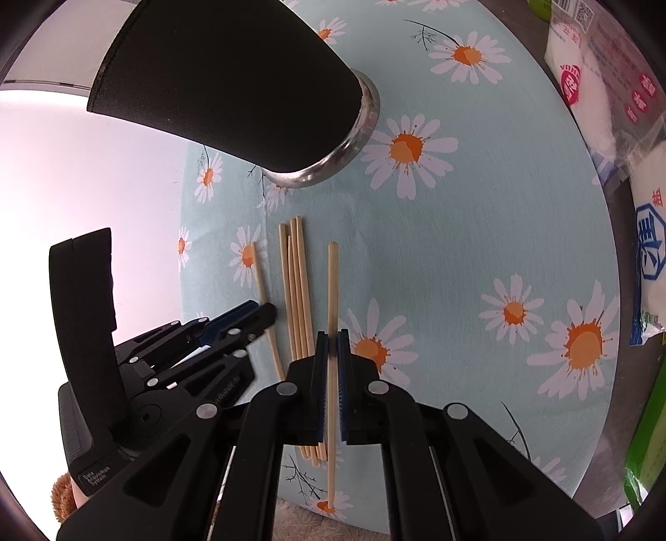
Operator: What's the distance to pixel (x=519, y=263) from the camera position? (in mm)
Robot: 108 mm
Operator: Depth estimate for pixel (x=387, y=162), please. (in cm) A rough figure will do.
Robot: 15 cm
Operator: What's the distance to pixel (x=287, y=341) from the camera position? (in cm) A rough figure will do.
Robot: 19 cm
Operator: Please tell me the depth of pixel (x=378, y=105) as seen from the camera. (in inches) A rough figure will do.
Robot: 6 in
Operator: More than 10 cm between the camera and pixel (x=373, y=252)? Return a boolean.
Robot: True
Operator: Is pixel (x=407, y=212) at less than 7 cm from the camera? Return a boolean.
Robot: False
